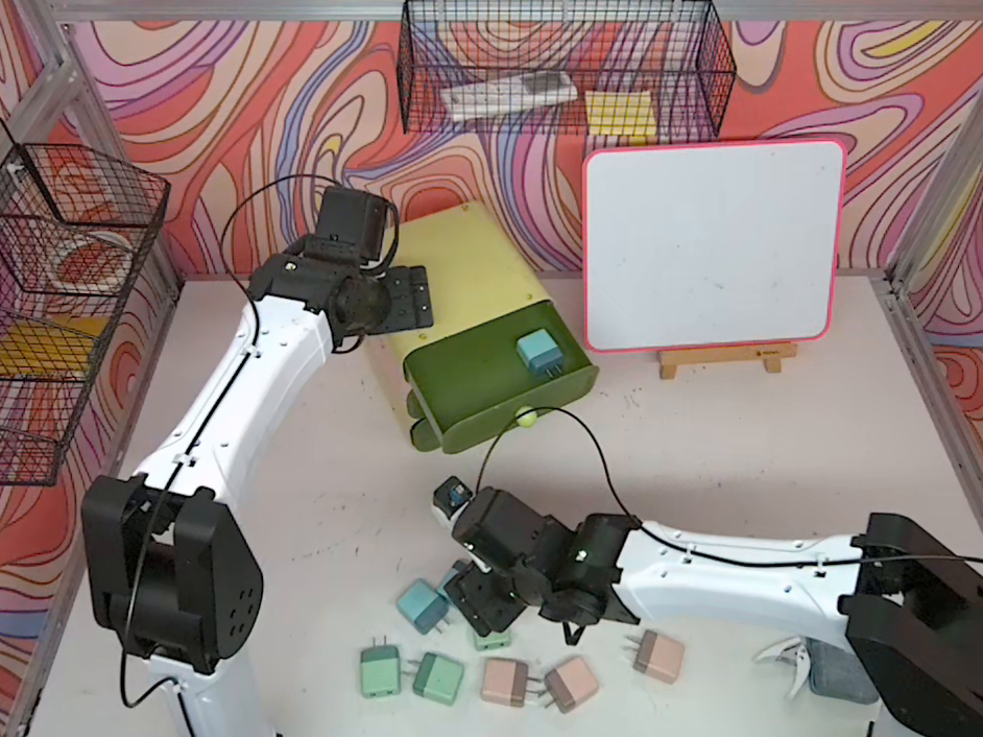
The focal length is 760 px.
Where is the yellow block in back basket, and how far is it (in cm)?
(639, 124), 84.4 cm
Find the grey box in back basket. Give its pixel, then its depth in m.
(514, 94), 0.908 m
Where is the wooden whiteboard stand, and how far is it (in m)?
(773, 352), 1.062 m
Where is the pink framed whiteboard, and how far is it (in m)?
(688, 244), 1.023 m
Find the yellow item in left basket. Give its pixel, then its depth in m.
(54, 349), 0.729 m
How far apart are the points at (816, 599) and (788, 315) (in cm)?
64.8
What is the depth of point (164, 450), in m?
0.503
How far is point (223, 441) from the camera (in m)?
0.506
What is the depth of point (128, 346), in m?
1.146
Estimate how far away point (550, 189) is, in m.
1.147
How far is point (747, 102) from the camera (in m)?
1.026
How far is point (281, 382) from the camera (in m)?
0.559
